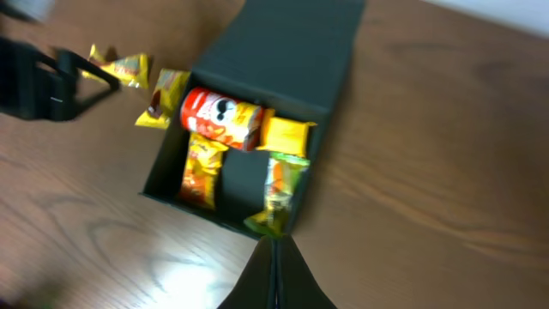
(1) What displacement of the red can at (224, 118), in camera-frame left/right, up/down and forward/back, would make it coincide with the yellow Apollo cake packet at (155, 117)? [metres]
Solution: Left: 0.116 meters, up: 0.010 meters, forward: 0.054 meters.
(2) Quick check: is the red can at (224, 118) too wide for fingers that open to 0.1 meters? Reply YES or NO.
Solution: NO.
